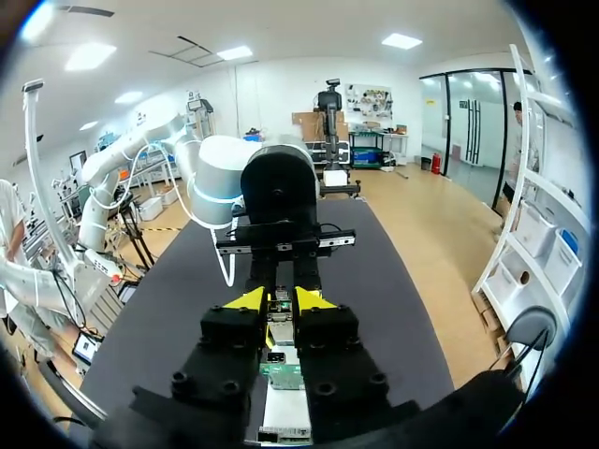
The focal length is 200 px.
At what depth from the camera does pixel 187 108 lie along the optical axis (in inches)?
133.65

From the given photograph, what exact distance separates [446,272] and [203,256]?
5.542 feet

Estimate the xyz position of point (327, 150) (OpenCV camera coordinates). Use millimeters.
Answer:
(493, -861, 2349)

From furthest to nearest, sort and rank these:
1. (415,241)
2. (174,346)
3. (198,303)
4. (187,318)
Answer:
(415,241) → (198,303) → (187,318) → (174,346)

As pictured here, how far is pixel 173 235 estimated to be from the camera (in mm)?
2100

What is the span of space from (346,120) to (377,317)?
3982 millimetres

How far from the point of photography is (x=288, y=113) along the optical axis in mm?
3509

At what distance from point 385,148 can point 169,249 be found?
4226mm

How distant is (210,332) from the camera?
7.7 centimetres

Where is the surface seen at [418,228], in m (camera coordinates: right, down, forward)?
(1.362, 0.105, 1.731)

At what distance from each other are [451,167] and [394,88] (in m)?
2.04

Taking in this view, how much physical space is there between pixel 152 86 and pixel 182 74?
841 millimetres

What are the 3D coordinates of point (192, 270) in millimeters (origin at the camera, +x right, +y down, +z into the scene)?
(-248, 136, 460)

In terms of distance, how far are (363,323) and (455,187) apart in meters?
3.71

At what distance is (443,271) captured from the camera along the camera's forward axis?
1193 millimetres

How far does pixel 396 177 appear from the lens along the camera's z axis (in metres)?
3.09

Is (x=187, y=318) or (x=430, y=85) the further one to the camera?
(x=430, y=85)

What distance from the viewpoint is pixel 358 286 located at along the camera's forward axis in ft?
1.23

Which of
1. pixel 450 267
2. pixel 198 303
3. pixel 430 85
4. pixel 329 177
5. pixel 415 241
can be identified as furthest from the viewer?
pixel 430 85

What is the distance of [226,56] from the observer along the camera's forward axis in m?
2.57

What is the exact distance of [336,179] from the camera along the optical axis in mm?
2459

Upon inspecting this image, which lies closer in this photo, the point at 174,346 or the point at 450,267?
the point at 174,346

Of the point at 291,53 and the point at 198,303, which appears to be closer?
the point at 198,303
